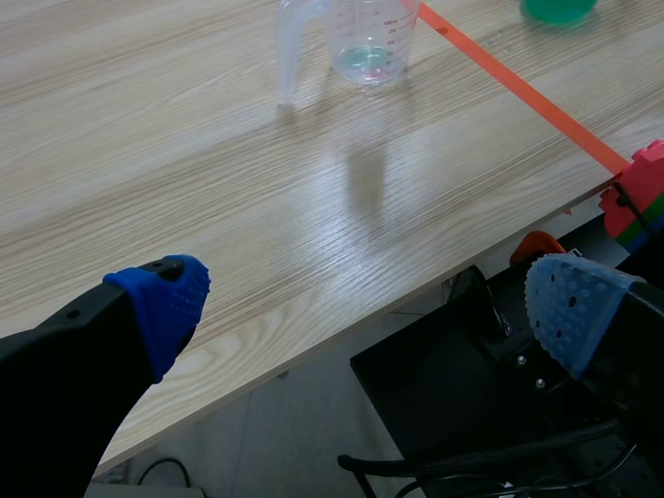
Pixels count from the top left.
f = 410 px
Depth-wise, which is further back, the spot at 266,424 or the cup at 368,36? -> the spot at 266,424
